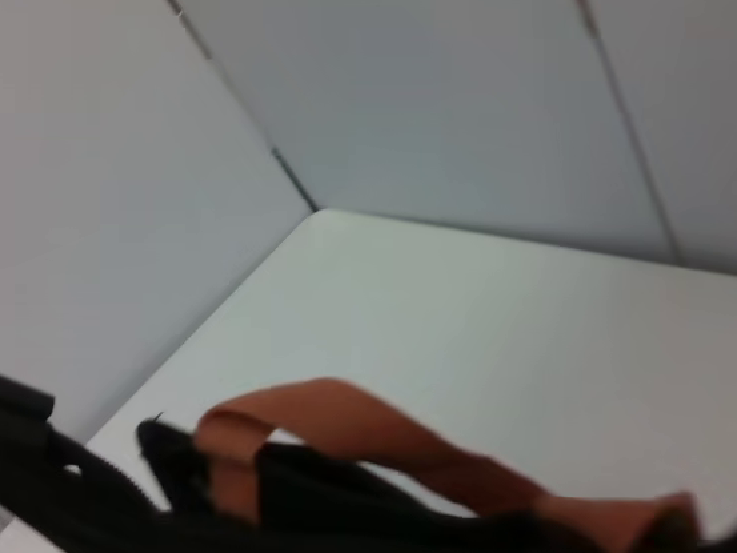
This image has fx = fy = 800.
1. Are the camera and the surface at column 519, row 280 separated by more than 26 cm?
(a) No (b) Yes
b
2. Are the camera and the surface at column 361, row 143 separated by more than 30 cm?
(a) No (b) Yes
b
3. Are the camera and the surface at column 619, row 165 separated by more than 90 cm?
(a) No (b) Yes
a
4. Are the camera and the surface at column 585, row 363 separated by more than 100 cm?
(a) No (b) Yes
a
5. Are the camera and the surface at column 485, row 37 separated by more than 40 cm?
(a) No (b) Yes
b
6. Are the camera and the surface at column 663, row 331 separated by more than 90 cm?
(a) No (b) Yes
a
